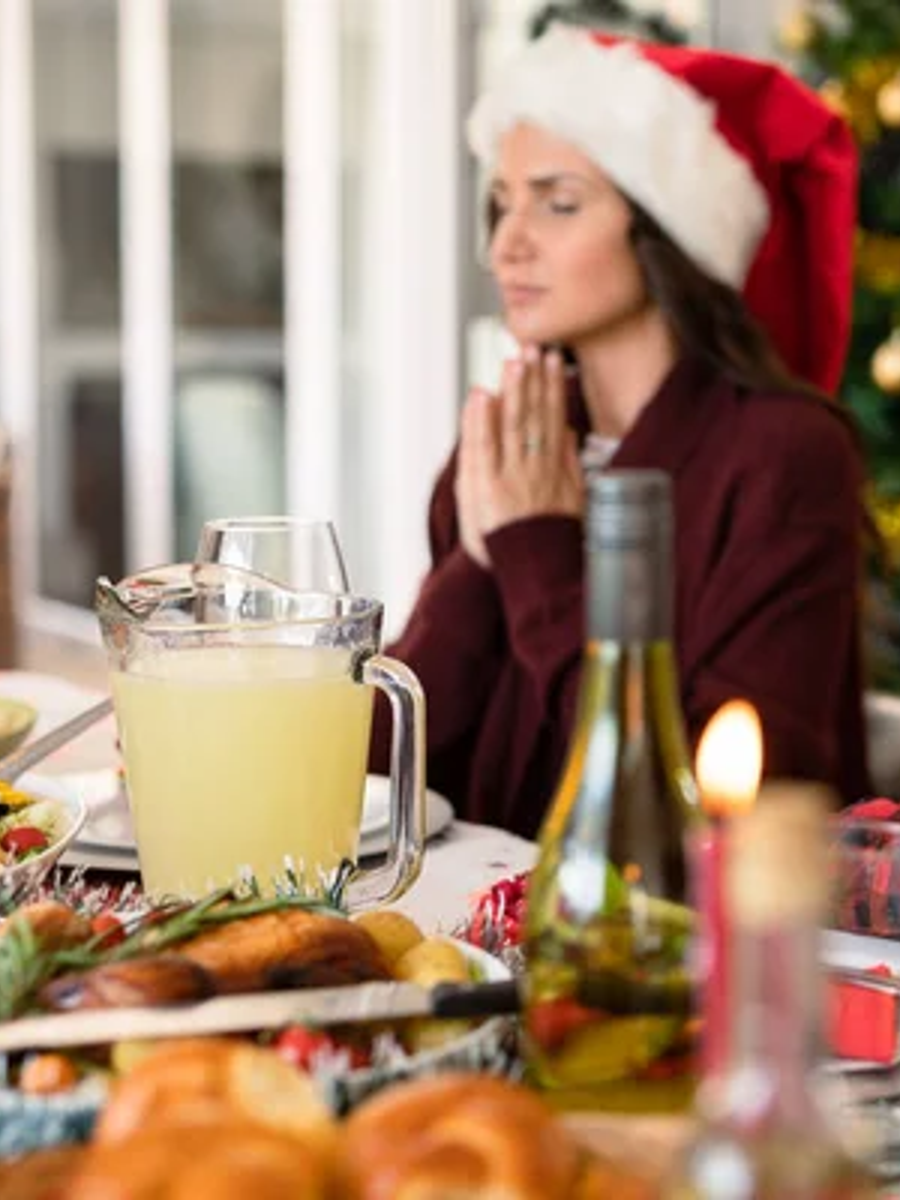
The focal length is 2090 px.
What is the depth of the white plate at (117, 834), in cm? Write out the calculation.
Opposite edges: (82, 820), (455, 820)
Actual span ≈ 24.0 cm
Span in pixels = 455 - 82 = 373 px
Distance from the camera = focal length * actual span / span in pixels = 2090 * 24.0 / 373 = 134.5 cm
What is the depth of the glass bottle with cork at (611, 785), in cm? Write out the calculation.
Opposite edges: (611, 470), (607, 1096)
Actual span ≈ 22.5 cm
Span in pixels = sqrt((611 - 607)^2 + (1096 - 470)^2) = 626 px
Distance from the camera = focal length * actual span / span in pixels = 2090 * 22.5 / 626 = 75.1 cm
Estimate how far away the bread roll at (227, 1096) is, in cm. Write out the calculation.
Opposite edges: (98, 1118), (332, 1112)
Actual span ≈ 6.9 cm
Span in pixels = sqrt((332 - 98)^2 + (1118 - 1112)^2) = 234 px
Distance from the camera = focal length * actual span / span in pixels = 2090 * 6.9 / 234 = 61.6 cm
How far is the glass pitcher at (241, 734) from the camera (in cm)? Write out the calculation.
Opposite edges: (260, 576), (262, 897)
Actual span ≈ 17.2 cm
Span in pixels = sqrt((262 - 260)^2 + (897 - 576)^2) = 321 px
Distance from the camera = focal length * actual span / span in pixels = 2090 * 17.2 / 321 = 112.0 cm
